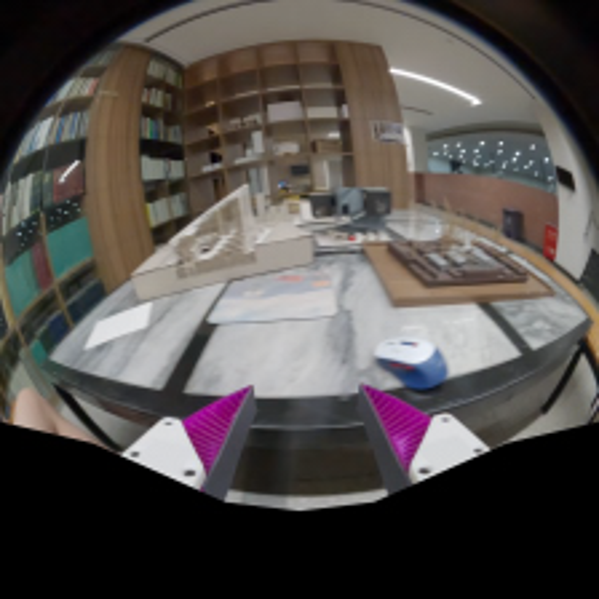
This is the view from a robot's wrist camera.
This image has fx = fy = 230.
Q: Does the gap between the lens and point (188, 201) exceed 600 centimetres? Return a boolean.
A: false
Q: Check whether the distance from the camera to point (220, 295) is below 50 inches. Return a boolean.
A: true
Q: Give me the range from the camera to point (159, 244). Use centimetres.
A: Maybe 227.1 centimetres.
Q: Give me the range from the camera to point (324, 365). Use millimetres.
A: Roughly 319 millimetres.
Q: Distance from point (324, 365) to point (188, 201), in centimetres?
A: It's about 310.7 centimetres.
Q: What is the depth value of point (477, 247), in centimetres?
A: Somewhere near 59.5 centimetres.
